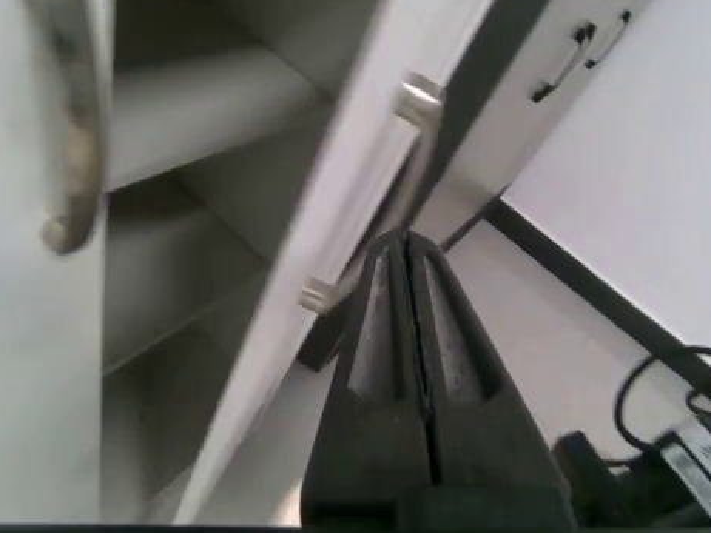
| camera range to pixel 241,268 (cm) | 57.6 |
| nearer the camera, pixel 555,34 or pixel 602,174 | pixel 555,34 |
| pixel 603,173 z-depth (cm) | 98.0 |
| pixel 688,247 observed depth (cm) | 96.5 |
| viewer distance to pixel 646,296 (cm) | 105.8 |
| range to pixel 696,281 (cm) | 99.0 |
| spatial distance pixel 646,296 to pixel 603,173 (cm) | 29.3 |
